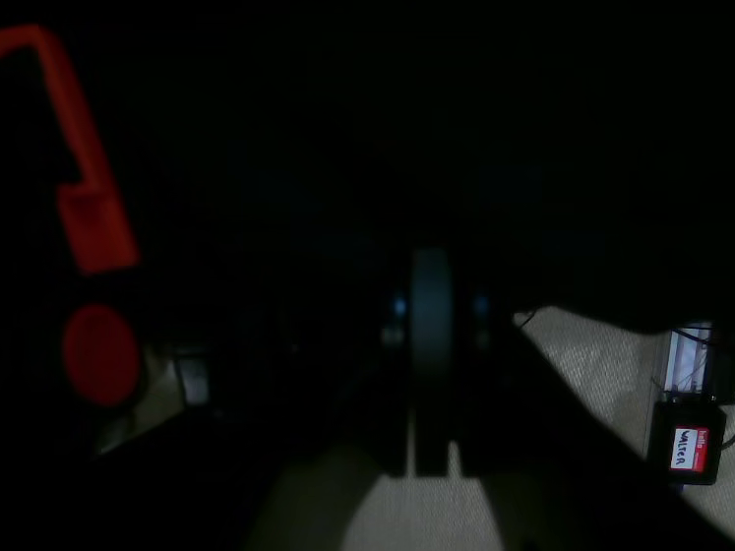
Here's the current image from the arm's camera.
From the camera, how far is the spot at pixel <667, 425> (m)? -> I'd estimate 0.867 m.
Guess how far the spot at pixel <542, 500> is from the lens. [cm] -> Close to 6.5 cm.
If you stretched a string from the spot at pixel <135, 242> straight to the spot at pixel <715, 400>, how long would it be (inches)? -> ~39.3 in
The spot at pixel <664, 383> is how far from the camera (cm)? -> It's roughly 87.6 cm from the lens.
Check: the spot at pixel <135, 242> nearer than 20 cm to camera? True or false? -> true
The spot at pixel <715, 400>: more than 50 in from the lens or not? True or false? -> false
